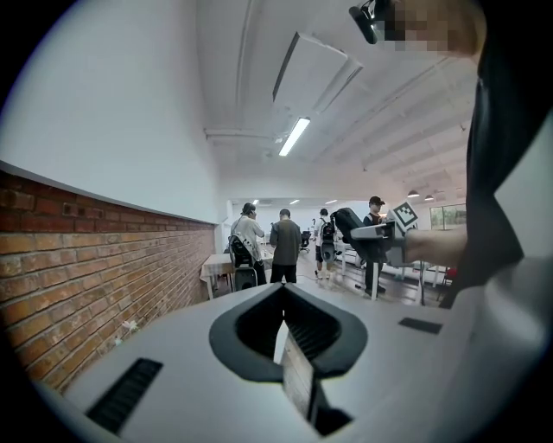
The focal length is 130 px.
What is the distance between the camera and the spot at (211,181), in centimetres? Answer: 240.8 centimetres.
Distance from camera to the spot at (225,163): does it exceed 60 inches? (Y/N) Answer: Y.
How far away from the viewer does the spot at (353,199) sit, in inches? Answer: 177.5 inches.
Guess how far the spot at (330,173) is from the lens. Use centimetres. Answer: 429.8 centimetres.
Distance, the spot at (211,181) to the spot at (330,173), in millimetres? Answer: 3810 millimetres.
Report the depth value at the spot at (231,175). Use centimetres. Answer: 345.6 centimetres.
